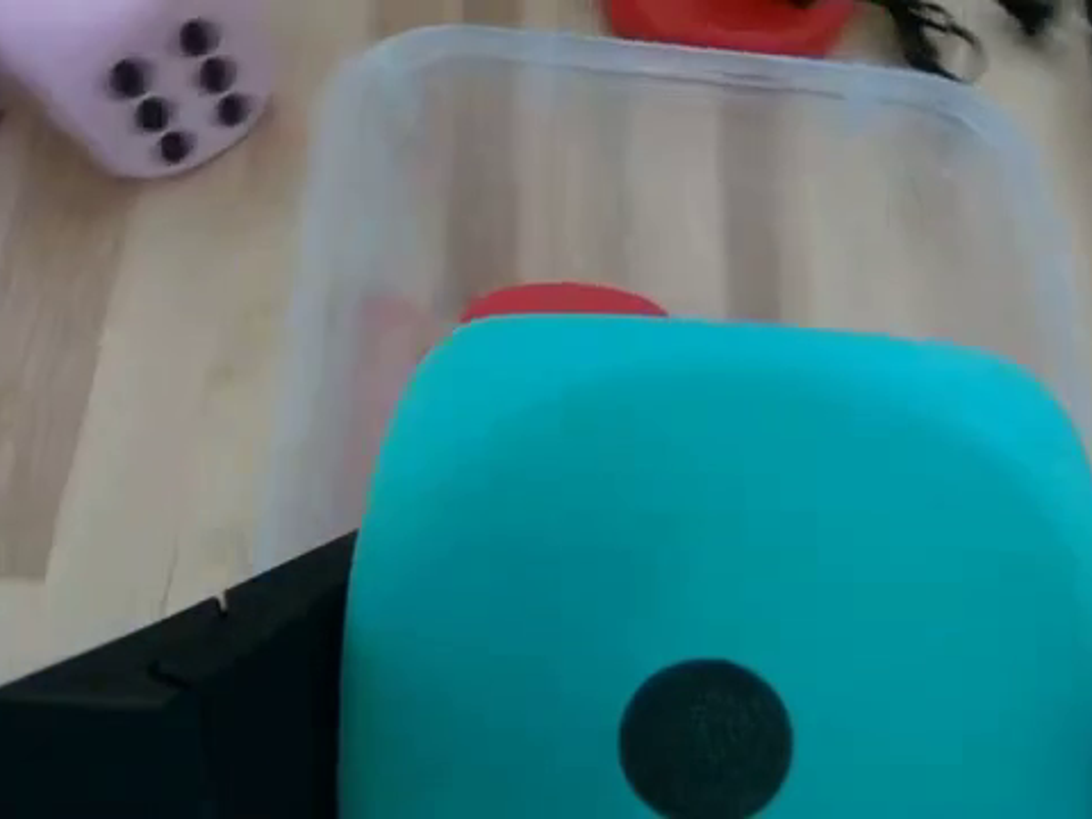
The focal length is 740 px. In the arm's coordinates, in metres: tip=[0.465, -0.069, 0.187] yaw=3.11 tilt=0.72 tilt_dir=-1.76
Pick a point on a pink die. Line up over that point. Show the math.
Pink die: pixel (146, 71)
Going straight down, the gripper lands at: (708, 538)
Offset right in the picture ≈ -0.178 m
Offset up in the picture ≈ 0.192 m
Picture right, in the arm's axes = (cos(yaw), sin(yaw)) = (cos(3.11), sin(3.11)) = (-1.000, 0.032)
Picture up, in the arm's axes = (-sin(yaw), cos(yaw)) = (-0.032, -1.000)
Move = offset right × picture right + offset up × picture up = -0.178 × (-1.000, 0.032) + 0.192 × (-0.032, -1.000) = (0.172, -0.198) m
New position = tip + move = (0.465, -0.069) + (0.172, -0.198) = (0.637, -0.267) m
Distance to move = √(0.172² + (-0.198)²) = 0.262 m
Lined up before the move (within 0.02 m)? 0.262 ≥ 0.02, so no
